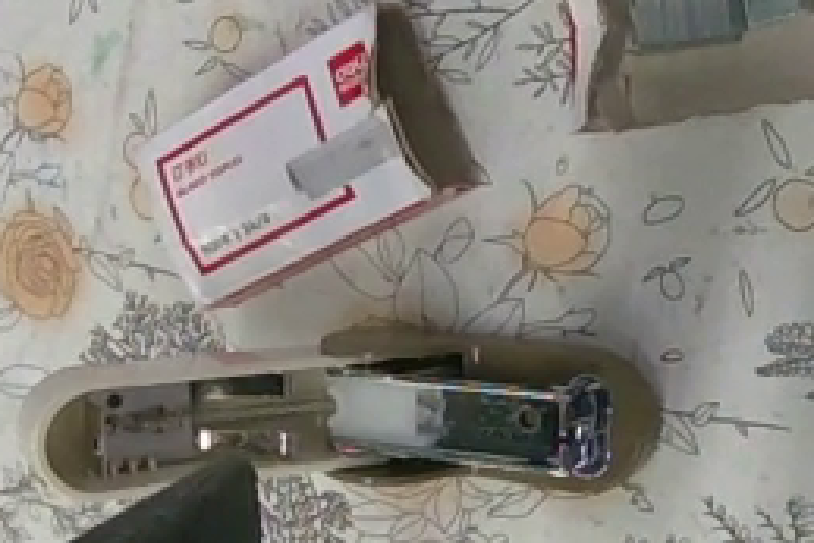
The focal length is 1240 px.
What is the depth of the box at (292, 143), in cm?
24.8
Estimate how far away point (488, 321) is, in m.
0.248
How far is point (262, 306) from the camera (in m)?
0.271
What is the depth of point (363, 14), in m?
0.233
